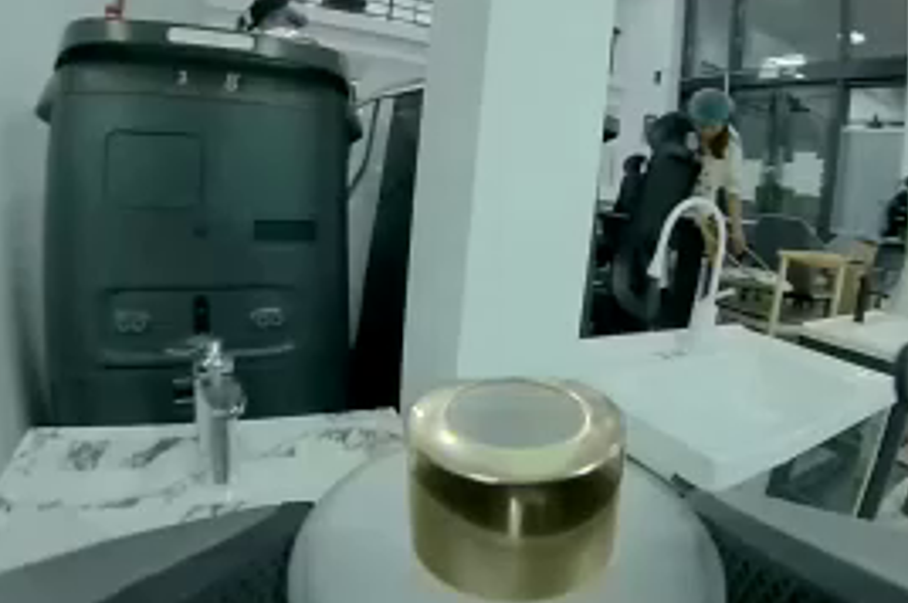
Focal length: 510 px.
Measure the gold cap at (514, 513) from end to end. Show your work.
Real size: about 3.2 cm
Edges: (514, 381), (514, 601)
Apparent size = 601 - 381 = 220 px
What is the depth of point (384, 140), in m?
1.295
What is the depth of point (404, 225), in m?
1.209
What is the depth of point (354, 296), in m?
1.339
